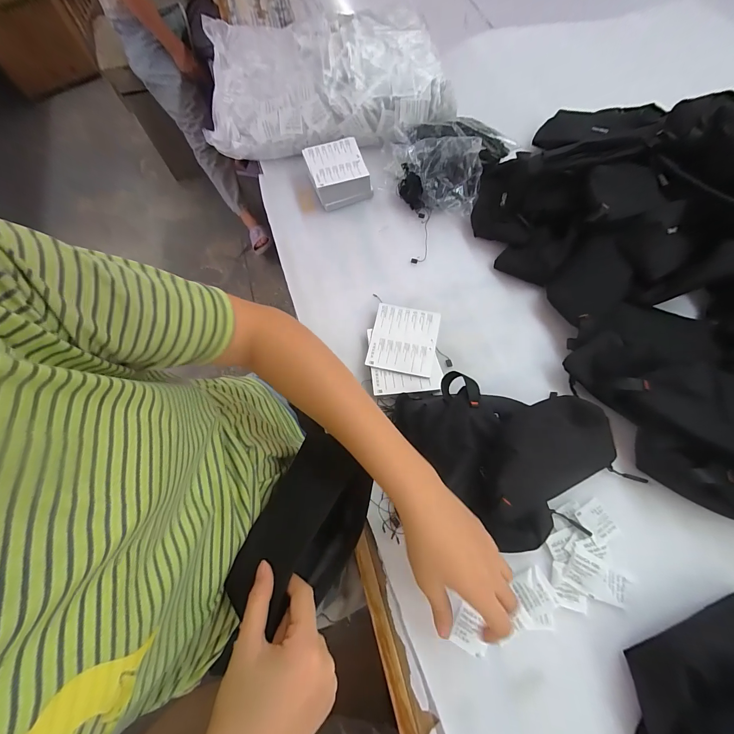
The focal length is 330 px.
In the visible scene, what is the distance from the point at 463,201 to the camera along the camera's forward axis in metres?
0.539

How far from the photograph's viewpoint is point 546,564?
379 millimetres

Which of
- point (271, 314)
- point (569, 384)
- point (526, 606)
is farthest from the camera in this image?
point (569, 384)

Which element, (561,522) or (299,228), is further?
(299,228)

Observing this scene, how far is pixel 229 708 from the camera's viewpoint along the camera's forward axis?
0.209 m

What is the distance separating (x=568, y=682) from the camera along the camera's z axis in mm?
349

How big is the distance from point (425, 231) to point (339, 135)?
0.229 metres

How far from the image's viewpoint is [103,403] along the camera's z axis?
20.9 cm

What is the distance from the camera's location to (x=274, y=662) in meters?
0.223

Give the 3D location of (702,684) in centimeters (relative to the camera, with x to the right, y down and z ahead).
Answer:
(29.9, 28.3, 30.7)

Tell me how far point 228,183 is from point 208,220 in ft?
1.588

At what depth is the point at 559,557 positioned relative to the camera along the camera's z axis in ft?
1.249

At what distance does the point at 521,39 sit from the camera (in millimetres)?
747

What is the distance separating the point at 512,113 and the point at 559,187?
68.4 centimetres

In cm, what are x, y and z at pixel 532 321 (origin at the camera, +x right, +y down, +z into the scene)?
(24.1, -6.7, 49.1)

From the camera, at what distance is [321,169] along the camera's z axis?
0.550 meters

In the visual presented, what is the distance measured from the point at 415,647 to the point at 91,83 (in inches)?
117.54

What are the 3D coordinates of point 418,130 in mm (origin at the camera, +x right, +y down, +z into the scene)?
(89, -409, 570)

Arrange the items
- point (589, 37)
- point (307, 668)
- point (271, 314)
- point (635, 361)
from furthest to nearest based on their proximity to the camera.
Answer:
point (589, 37) > point (635, 361) > point (271, 314) > point (307, 668)

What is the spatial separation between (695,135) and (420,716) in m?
0.833

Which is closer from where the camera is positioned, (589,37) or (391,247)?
(391,247)

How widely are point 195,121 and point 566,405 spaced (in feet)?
5.305

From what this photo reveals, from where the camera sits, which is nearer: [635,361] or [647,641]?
[647,641]
